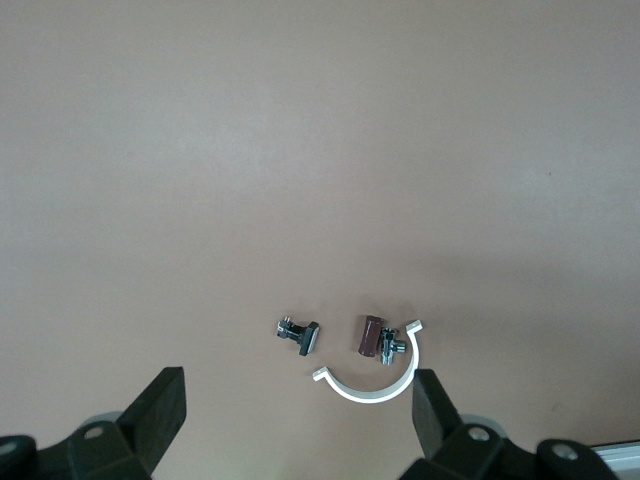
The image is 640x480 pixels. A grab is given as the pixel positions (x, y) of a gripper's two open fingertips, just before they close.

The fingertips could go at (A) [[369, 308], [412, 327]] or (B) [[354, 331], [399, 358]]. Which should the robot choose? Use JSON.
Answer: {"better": "B", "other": "misses"}

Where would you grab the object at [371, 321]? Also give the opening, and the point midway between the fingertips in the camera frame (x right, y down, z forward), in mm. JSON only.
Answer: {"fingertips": [[359, 330], [404, 353]], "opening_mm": 85, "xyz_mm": [97, 160, 637]}

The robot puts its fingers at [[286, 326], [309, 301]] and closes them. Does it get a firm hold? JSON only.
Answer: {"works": false, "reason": "finger_hits_object"}

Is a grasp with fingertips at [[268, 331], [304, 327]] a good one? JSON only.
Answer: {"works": false, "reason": "finger_hits_object"}

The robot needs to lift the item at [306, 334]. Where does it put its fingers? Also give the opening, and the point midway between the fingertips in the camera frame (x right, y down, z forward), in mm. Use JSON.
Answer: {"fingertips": [[272, 326], [322, 339]], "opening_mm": 86, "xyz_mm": [-43, 147, 644]}

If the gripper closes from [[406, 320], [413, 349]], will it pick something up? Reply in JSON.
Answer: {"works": false, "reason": "finger_hits_object"}

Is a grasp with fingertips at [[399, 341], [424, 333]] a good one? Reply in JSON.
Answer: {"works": true}

